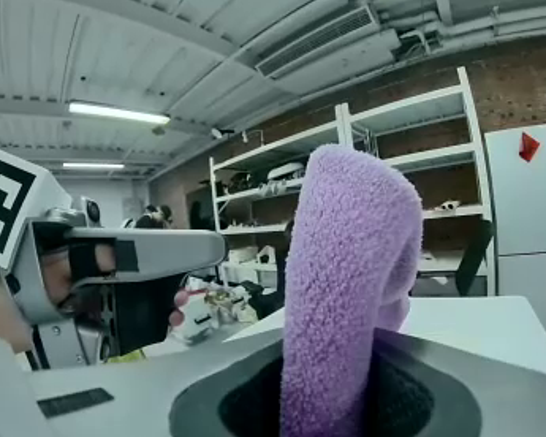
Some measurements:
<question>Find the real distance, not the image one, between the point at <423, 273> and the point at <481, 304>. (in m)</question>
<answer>0.95 m</answer>
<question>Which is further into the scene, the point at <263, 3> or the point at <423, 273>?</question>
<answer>the point at <263, 3></answer>
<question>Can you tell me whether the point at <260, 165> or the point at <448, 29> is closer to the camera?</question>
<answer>the point at <448, 29></answer>
